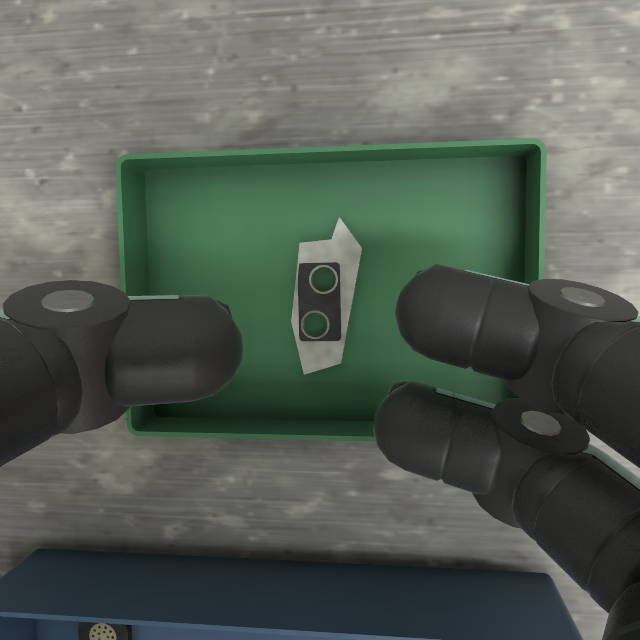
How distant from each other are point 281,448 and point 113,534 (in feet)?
0.238

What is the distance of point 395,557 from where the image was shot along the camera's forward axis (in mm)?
206

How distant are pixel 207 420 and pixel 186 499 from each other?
0.033m

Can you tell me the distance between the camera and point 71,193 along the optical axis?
0.208 meters

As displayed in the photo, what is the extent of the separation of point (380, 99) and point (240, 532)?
0.157 meters

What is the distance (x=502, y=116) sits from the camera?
18.8 cm

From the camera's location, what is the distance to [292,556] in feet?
0.690

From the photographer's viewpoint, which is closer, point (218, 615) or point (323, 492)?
point (218, 615)

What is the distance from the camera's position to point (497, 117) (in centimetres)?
18.8

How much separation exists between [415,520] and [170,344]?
12.3cm

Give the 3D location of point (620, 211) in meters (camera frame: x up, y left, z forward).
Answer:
(0.034, -0.095, 0.186)

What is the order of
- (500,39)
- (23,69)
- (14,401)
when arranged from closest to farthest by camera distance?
(14,401)
(500,39)
(23,69)

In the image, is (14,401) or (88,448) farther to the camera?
(88,448)

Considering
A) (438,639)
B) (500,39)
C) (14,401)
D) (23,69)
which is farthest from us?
(23,69)

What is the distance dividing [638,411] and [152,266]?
6.25 inches

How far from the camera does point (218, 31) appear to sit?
0.197 metres

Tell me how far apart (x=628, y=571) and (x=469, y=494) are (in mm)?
100

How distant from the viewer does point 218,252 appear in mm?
202

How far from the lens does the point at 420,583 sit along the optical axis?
19.4 centimetres

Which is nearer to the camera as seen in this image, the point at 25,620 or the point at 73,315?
the point at 73,315

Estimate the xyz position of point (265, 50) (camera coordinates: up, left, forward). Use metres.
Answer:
(0.089, 0.018, 0.196)

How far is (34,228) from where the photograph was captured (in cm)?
21.1

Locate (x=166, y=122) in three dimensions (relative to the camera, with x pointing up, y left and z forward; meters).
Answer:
(0.068, 0.053, 0.202)
